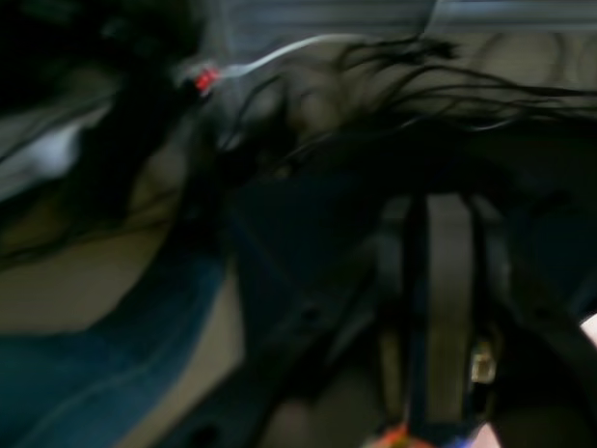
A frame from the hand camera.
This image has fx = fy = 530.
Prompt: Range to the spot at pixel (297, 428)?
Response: 0.070 m

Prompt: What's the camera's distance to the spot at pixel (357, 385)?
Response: 0.088 m

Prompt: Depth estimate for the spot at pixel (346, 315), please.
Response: 0.083 m

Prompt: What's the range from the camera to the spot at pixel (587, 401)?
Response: 0.059 m

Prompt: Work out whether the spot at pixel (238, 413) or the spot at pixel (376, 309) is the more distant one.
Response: the spot at pixel (376, 309)

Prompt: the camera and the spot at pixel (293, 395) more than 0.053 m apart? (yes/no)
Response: yes

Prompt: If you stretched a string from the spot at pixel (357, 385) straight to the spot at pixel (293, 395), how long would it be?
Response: 0.022 m

